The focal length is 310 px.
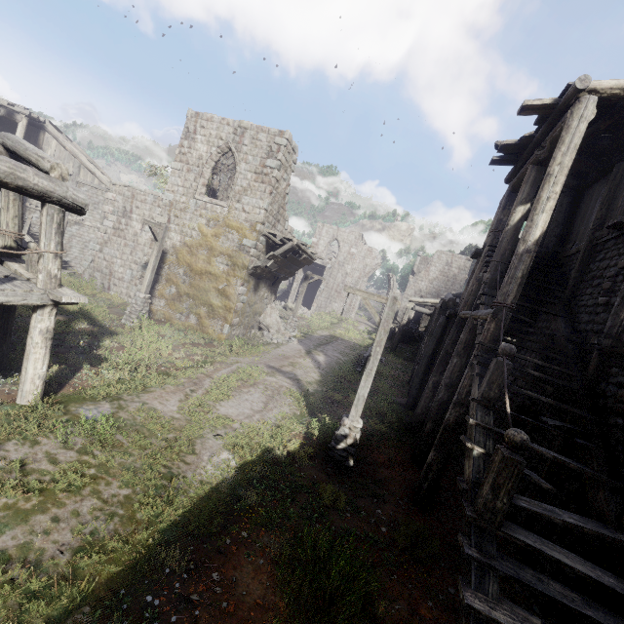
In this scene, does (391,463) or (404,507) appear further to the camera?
(391,463)

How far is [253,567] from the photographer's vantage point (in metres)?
4.85

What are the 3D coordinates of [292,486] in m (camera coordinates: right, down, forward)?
(-0.42, 3.87, 6.94)

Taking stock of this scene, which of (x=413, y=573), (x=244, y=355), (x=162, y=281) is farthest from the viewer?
(x=162, y=281)

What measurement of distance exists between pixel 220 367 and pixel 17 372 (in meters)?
6.03

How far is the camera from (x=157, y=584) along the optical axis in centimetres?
418

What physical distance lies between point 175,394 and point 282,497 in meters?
4.64

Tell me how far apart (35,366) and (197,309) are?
993 cm

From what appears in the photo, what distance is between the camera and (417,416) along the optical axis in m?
12.2

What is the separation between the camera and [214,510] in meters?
5.68

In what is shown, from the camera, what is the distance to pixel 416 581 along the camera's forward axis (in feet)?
18.0

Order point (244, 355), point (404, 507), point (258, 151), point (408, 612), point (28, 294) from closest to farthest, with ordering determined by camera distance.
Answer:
point (408, 612) < point (28, 294) < point (404, 507) < point (244, 355) < point (258, 151)

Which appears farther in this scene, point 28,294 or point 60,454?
point 28,294

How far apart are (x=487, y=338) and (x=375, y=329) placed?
96.7 feet

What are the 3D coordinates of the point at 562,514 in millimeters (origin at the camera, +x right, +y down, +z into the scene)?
(3723, 3012, 4645)

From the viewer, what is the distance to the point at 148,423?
24.5 ft

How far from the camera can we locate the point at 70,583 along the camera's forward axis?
3.73m

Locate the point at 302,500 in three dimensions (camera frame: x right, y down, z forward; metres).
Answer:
(-0.20, 4.05, 6.70)

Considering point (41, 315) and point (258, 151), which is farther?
point (258, 151)

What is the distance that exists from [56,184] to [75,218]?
21162mm

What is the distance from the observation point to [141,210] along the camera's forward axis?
62.5 feet

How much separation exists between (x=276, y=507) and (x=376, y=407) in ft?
28.2

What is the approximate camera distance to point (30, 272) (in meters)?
7.38
